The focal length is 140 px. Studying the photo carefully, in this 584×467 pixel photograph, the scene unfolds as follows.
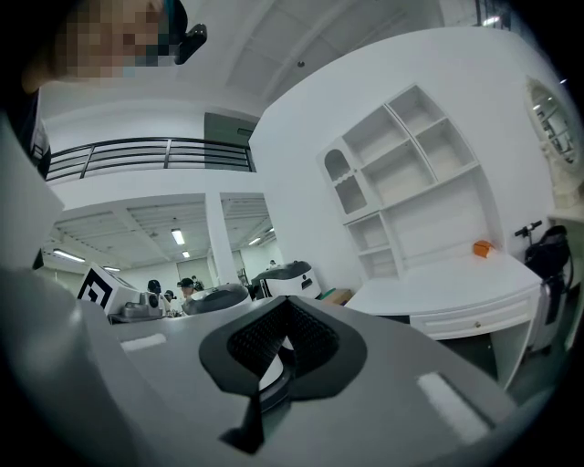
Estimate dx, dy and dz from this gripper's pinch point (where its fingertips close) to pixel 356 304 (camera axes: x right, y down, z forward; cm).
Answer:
(38.5, 37.0, 60.1)

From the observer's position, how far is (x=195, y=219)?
8.709 ft

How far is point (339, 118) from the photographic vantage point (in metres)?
1.024

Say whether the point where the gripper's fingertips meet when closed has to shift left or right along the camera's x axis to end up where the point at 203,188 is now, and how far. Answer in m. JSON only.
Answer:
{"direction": "left", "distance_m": 1.202}

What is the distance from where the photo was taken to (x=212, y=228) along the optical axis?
1611 mm

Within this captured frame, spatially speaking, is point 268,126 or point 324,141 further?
point 268,126

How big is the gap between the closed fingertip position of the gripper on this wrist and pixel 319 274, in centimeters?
152.3

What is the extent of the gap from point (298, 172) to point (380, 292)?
4.654 ft

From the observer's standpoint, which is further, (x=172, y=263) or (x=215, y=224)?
(x=172, y=263)

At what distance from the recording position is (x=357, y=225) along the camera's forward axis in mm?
1073

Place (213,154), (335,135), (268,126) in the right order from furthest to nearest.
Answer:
(213,154) > (268,126) > (335,135)

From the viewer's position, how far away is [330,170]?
1.004 meters

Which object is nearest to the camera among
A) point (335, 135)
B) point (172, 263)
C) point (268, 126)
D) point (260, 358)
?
point (260, 358)

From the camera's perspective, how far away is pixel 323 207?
53.93 inches

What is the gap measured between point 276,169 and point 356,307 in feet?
6.080

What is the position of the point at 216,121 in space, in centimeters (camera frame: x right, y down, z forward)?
(-213.5, -314.9, 303.6)

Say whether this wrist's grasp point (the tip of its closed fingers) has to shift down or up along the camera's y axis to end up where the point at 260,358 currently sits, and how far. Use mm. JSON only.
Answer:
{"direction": "down", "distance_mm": 26}

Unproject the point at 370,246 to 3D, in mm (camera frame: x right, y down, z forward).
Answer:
(669, 127, 1065)

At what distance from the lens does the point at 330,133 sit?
113.2cm

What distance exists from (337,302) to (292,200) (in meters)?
1.244

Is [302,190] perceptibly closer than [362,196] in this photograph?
No

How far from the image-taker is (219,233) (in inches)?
64.77

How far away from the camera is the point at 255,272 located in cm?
535.6

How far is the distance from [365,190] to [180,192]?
2031mm

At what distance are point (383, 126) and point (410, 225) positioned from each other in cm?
75.6

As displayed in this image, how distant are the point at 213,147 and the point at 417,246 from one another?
3.187 m

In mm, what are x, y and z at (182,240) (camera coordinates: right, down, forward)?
(-2574, 204, 2750)
